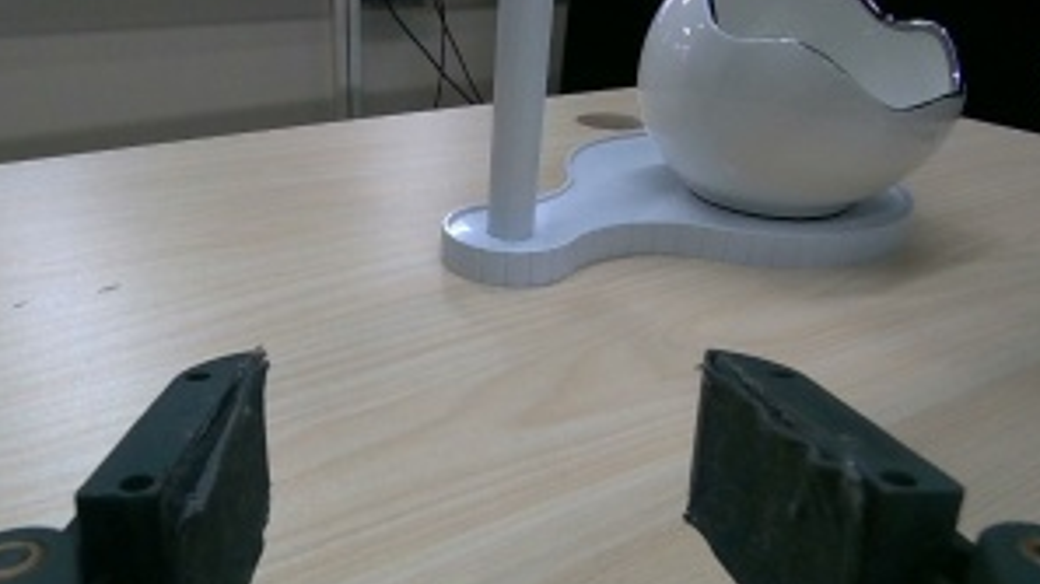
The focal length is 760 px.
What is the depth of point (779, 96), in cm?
29.2
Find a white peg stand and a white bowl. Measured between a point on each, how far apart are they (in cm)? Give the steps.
White peg stand: at (523, 239), depth ~ 31.4 cm
White bowl: at (803, 92), depth ~ 28.7 cm
Offset across the image ~ 11.6 cm
Depth offset = 31.4 - 28.7 = 2.7 cm
Total distance = sqrt(offset across the image**2 + depth offset**2) = sqrt(11.6**2 + 2.7**2) = 11.9 cm
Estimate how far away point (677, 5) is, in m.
0.32
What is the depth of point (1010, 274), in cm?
32.5
